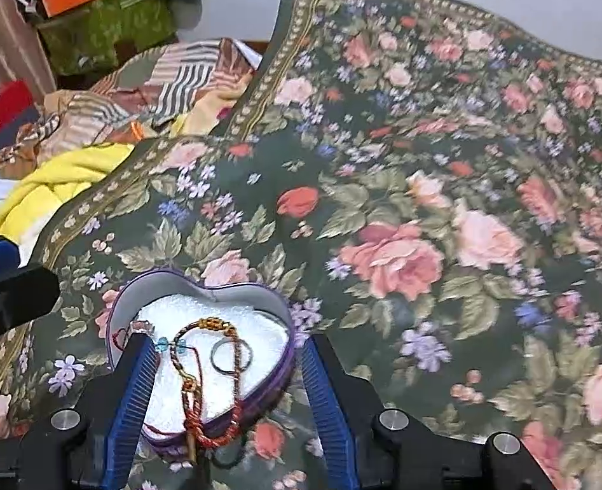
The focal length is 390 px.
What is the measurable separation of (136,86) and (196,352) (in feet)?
3.112

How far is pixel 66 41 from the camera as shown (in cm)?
124.1

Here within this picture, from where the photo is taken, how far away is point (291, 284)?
0.785 ft

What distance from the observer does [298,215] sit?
0.264m

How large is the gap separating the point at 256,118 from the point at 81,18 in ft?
3.972

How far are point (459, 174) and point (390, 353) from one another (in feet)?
0.675

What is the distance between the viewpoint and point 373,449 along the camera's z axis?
74 millimetres

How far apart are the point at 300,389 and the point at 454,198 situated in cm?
17.3

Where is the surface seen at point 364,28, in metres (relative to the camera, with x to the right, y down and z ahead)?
(0.118, -0.347, 0.566)

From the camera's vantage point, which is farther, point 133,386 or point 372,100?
point 372,100

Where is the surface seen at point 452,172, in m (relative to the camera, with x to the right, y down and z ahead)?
(0.140, -0.065, 0.336)

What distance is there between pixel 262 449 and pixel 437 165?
10.65 inches

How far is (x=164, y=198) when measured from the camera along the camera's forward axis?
29.6 cm

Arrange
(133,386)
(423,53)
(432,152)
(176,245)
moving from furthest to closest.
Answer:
(423,53) > (432,152) > (176,245) > (133,386)

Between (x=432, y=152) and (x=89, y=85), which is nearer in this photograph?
(x=432, y=152)

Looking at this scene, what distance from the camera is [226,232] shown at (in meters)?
0.273

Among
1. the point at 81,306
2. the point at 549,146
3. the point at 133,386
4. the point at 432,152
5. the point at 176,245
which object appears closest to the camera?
the point at 133,386

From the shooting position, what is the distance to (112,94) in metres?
0.904

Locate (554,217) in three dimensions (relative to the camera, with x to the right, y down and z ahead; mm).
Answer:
(249, -26, 324)

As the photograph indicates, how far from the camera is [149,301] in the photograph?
0.215 m

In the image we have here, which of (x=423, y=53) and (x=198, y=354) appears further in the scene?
(x=423, y=53)

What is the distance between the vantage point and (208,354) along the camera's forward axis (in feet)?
0.638

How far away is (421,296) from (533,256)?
0.343 feet
